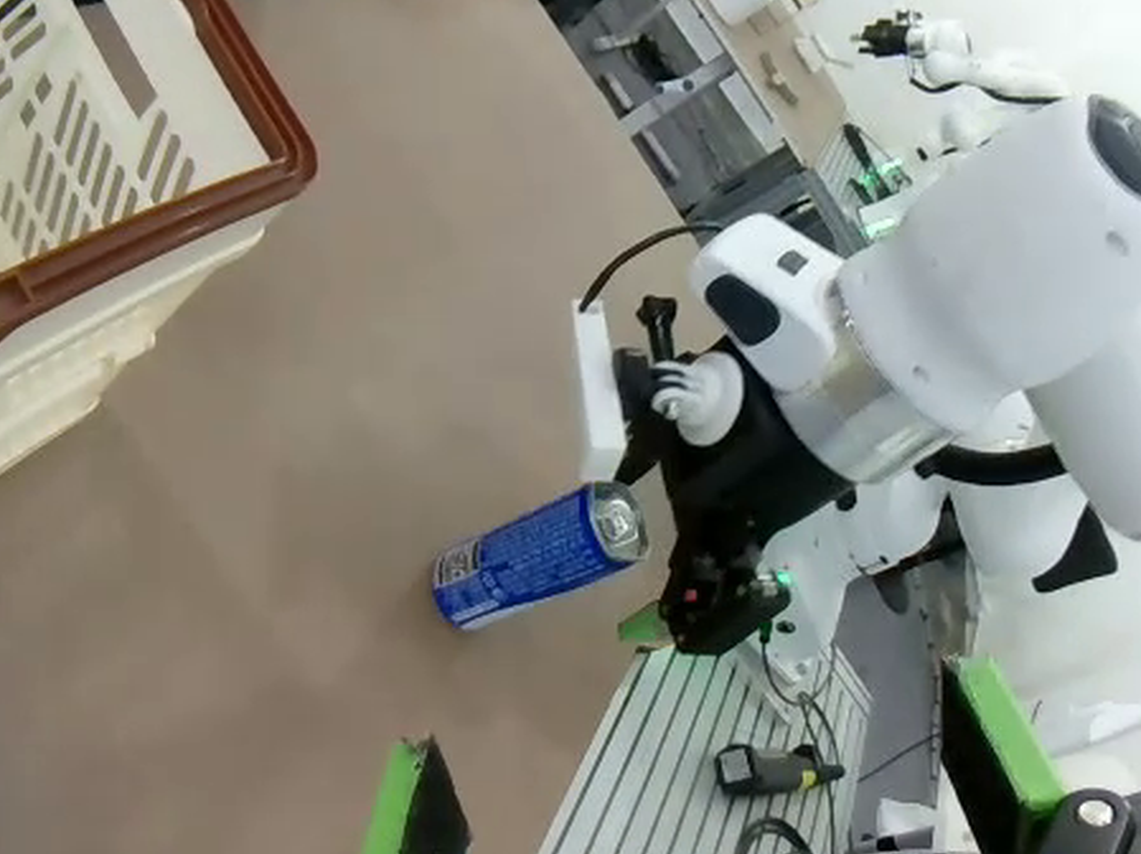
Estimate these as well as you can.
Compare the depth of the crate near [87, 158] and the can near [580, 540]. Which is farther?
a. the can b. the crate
a
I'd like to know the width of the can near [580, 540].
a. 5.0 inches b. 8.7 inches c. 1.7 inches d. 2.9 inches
c
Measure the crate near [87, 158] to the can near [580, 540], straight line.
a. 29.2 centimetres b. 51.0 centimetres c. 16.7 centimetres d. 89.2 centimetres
a
